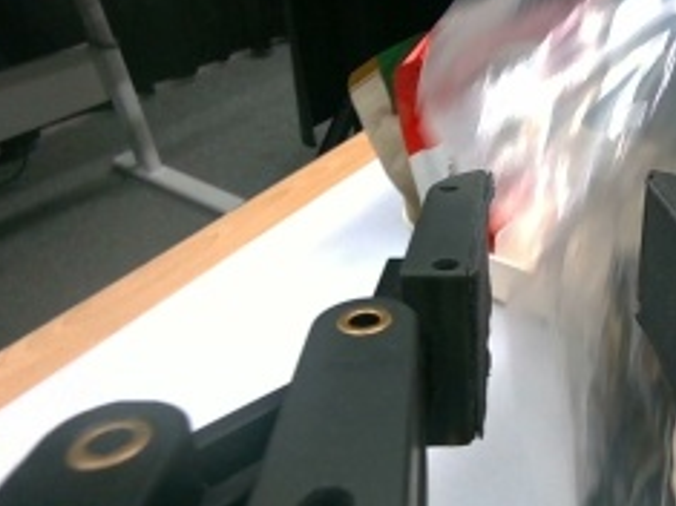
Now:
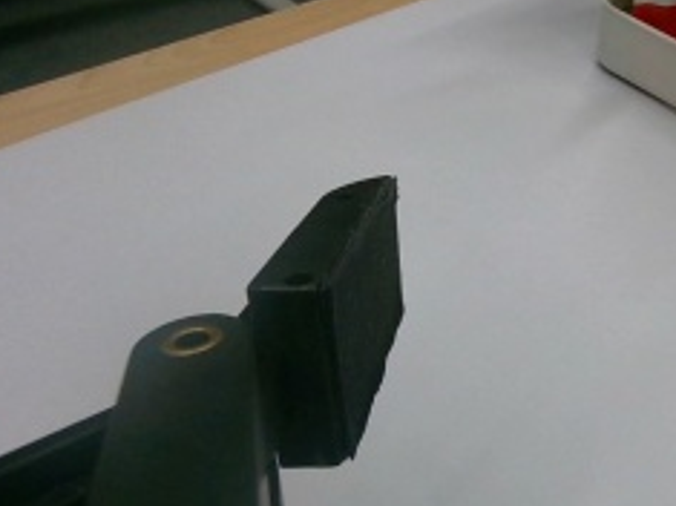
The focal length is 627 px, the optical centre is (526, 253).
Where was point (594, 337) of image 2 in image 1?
out of view
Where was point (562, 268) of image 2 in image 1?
hidden
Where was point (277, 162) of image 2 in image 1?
hidden
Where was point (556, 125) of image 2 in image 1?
hidden
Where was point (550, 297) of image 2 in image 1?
out of view
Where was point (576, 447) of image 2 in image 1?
out of view
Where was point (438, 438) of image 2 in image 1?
out of view
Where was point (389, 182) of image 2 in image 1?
on the gripper
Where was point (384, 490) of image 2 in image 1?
out of view
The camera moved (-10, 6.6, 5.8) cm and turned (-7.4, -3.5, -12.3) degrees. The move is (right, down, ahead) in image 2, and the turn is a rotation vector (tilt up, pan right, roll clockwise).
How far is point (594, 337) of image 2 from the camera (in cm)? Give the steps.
Match in image 1: out of view, so can't triangulate
Estimated depth ≈ 28.4 cm
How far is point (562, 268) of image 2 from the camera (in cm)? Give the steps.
Match in image 1: hidden, so can't triangulate
Estimated depth ≈ 31.1 cm
